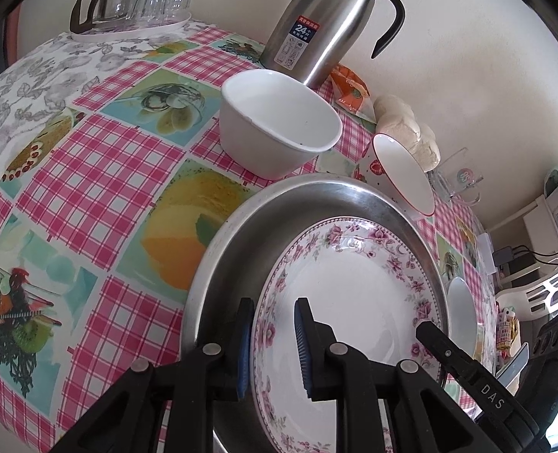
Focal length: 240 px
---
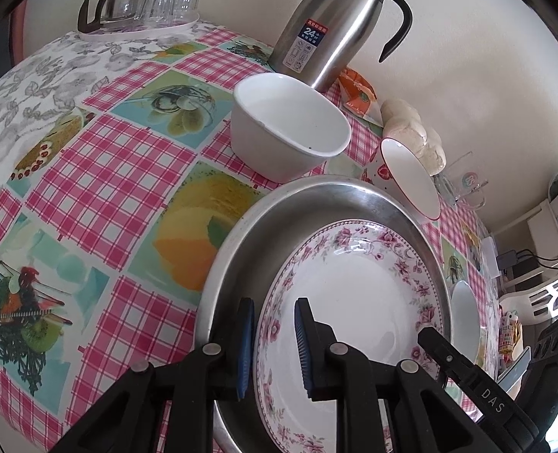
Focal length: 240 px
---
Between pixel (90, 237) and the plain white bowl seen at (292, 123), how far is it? Straight line: 9.1 inches.
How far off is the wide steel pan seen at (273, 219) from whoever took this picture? The wide steel pan seen at (273, 219) sits about 5.0 inches away.
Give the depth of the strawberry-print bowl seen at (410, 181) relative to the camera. The strawberry-print bowl seen at (410, 181) sits about 11.2 inches away.
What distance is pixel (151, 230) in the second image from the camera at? 6.1 inches from the camera.
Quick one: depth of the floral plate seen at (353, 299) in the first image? The depth is 6.4 inches.
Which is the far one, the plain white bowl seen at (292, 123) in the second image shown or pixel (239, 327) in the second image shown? The farther one is the plain white bowl seen at (292, 123) in the second image shown.
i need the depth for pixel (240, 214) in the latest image 7.6 inches from the camera.
